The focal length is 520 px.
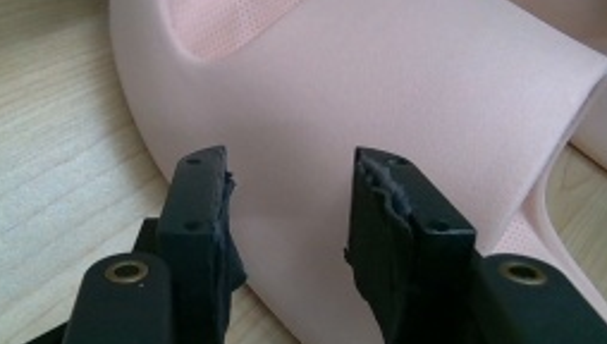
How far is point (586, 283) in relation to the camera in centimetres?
23.2

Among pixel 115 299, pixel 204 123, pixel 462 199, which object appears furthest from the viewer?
pixel 204 123

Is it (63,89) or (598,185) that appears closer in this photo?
(63,89)

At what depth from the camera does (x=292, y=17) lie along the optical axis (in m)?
0.14

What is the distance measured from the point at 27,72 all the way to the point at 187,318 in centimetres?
11.2

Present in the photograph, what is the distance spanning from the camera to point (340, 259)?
12.1 centimetres

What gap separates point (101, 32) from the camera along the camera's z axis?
16.5 cm

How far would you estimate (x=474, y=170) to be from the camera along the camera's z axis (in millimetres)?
118

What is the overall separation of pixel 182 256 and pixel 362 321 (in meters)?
0.07

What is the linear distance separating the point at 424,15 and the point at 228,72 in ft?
0.17

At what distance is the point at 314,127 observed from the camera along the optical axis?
12.8 cm

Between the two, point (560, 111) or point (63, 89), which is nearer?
point (560, 111)

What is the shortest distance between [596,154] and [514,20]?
0.16 m

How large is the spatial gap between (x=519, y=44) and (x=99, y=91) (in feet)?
0.39

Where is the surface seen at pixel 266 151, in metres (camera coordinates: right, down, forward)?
(-0.010, -0.005, 0.132)

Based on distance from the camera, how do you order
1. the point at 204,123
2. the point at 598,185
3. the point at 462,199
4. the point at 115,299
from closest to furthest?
the point at 115,299
the point at 462,199
the point at 204,123
the point at 598,185

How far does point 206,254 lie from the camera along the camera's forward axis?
0.07 meters

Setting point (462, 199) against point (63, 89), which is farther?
point (63, 89)

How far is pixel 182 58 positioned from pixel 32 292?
0.07m

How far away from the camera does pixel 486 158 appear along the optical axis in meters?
0.12

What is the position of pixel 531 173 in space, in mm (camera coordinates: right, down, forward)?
(48, 0, 116)

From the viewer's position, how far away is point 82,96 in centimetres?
15.4

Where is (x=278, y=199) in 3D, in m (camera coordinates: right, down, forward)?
(-0.006, 0.007, 0.125)
